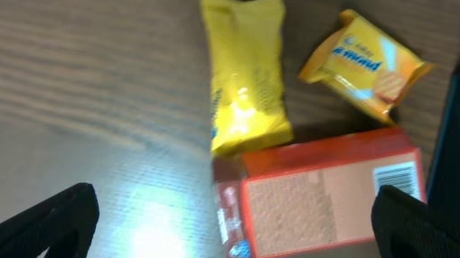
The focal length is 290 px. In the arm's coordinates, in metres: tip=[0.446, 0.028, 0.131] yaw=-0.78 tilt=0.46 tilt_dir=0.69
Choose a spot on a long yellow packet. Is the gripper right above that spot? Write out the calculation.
Long yellow packet: pixel (251, 126)
Going straight down, the gripper lands at: (222, 142)
Offset right in the picture ≈ 0.020 m
Offset up in the picture ≈ 0.013 m
Picture right, in the arm's axes = (cos(yaw), sin(yaw)) = (cos(-0.78), sin(-0.78)) = (0.711, -0.703)
Picture up, in the arm's axes = (-sin(yaw), cos(yaw)) = (0.703, 0.711)
Move = offset right · picture right + offset up · picture up = 0.020 · (0.711, -0.703) + 0.013 · (0.703, 0.711) = (0.023, -0.005) m
Target = tip + move = (0.446, 0.028) + (0.023, -0.005) = (0.469, 0.023) m
Distance to move = √(0.023² + (-0.005)²) = 0.024 m
Lined up (within 0.02 m)? 0.024 ≥ 0.02, so no
